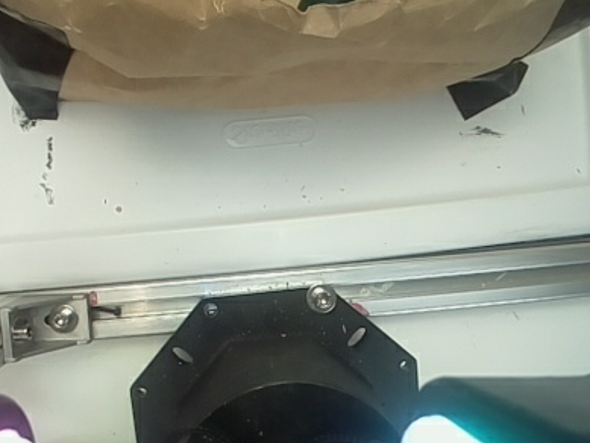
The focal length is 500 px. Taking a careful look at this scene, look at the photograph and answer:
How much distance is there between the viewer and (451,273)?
0.28 m

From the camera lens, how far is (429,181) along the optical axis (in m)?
0.28

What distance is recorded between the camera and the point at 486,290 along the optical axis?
0.28m

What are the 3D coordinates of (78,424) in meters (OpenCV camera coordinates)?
(-0.115, 0.109, 0.248)

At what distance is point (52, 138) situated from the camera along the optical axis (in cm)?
24.7

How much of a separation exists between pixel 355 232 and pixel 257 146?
0.07 metres

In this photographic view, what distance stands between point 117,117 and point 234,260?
9.7 cm

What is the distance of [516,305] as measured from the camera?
0.945ft

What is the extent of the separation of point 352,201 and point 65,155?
15.2 cm

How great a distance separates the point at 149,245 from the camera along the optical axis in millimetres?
251

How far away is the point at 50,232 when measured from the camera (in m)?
0.24

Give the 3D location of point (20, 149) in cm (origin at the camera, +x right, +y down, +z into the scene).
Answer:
(-14.2, -3.9, 24.3)

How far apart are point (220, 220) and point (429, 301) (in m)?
0.12

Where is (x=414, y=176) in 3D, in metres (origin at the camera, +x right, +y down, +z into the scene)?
(0.062, -0.023, 0.276)

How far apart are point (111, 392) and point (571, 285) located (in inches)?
10.11

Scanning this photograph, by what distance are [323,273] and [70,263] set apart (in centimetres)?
13.2

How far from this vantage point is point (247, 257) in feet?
0.85

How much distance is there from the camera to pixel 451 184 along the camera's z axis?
279 mm
